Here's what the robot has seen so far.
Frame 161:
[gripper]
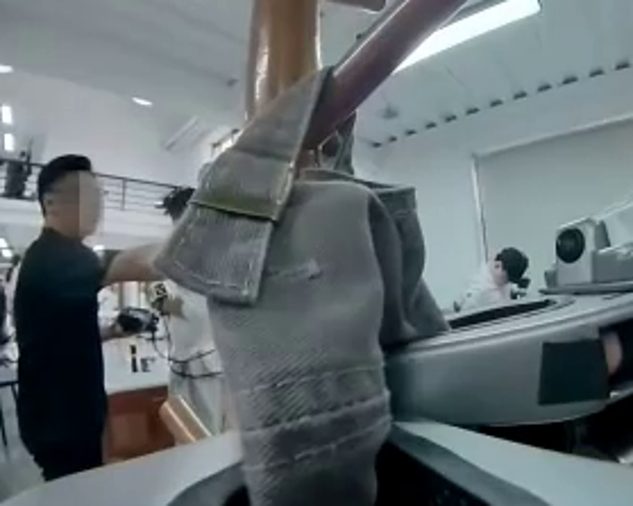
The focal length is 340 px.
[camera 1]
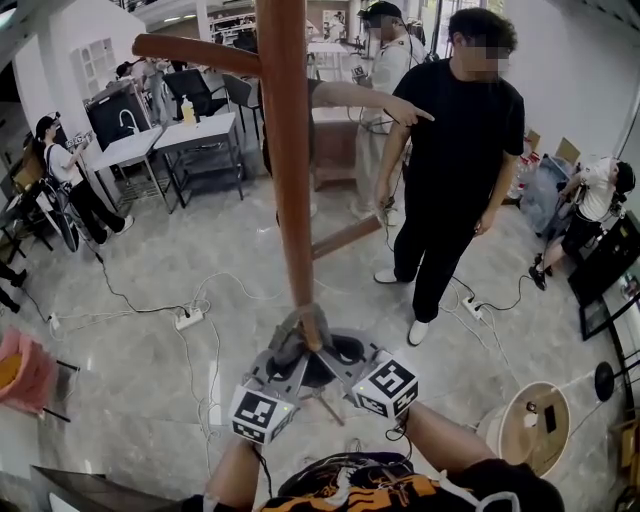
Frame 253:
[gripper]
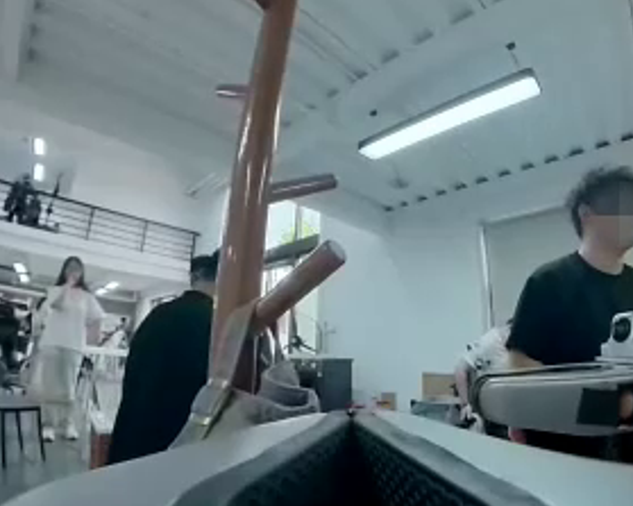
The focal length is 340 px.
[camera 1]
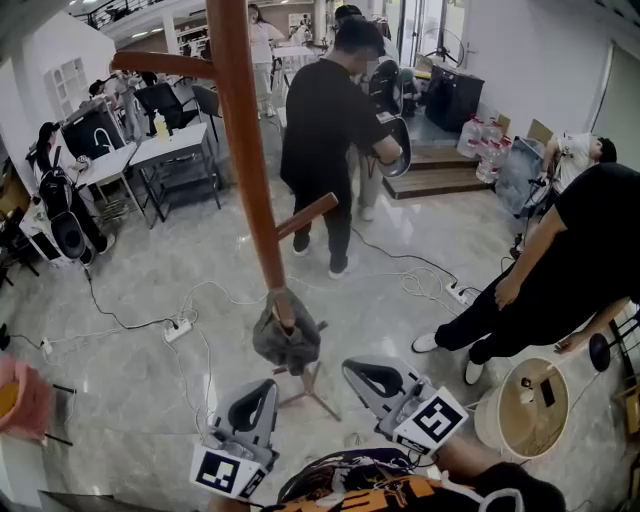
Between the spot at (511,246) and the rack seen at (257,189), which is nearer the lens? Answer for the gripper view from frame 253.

The rack seen at (257,189).

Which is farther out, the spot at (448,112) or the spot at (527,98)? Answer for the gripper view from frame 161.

The spot at (448,112).

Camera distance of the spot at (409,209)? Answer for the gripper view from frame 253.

13.5 feet.

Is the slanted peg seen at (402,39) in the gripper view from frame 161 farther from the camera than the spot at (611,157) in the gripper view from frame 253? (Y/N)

N.

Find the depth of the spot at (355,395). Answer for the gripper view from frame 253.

14.4 feet.

